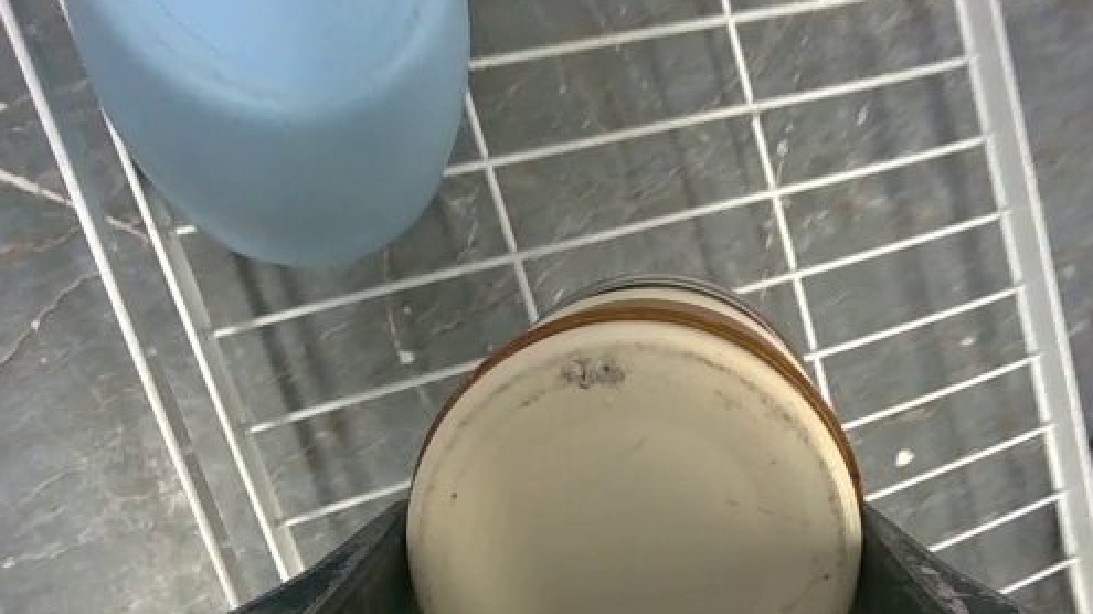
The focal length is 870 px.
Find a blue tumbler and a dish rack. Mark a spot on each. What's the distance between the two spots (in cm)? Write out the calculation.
Blue tumbler: pixel (272, 36), depth ≈ 12.3 cm
Dish rack: pixel (798, 135), depth ≈ 31.8 cm
Difference in the image plane ≈ 12.0 cm
Depth difference = 31.8 − 12.3 = 19.5 cm
Distance = √(difference in the image plane² + depth difference²) = √(12.0² + 19.5²) = 22.9 cm
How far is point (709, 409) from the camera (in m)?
0.114
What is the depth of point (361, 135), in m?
0.138
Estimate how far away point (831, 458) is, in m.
0.116
